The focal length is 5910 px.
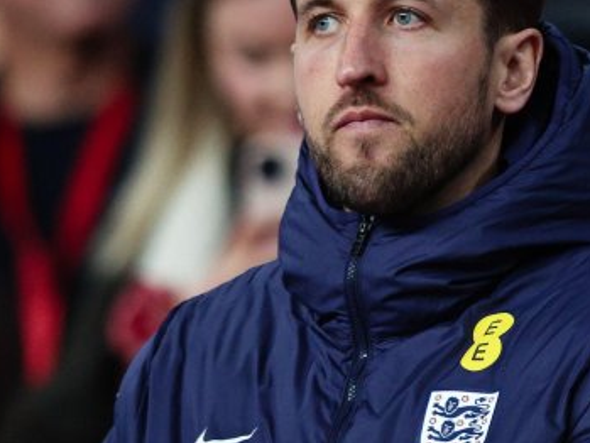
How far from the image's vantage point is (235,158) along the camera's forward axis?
1270cm

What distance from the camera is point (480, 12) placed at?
929 cm

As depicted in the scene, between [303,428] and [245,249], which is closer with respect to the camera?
[303,428]

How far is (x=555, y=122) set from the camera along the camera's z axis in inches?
356

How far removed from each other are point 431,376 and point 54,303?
16.4 ft

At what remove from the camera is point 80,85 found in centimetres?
1477

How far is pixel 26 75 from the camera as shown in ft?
48.8

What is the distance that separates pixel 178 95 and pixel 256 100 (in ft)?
1.26

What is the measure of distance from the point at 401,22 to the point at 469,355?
0.71 meters

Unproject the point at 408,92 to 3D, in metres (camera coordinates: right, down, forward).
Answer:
(0.18, -0.20, 9.15)

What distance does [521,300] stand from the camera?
8892 mm

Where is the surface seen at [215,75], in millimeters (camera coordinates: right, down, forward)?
(-171, -316, 12772)

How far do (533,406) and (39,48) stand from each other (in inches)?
252

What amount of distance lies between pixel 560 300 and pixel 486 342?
133mm

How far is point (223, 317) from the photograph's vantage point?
941cm

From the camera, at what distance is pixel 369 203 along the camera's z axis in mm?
9048

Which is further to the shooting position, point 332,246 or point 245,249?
point 245,249

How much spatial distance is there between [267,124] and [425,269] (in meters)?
3.70

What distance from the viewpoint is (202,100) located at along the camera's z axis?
42.3 ft

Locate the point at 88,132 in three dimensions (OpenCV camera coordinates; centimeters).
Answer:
(-50, -22, 1439)
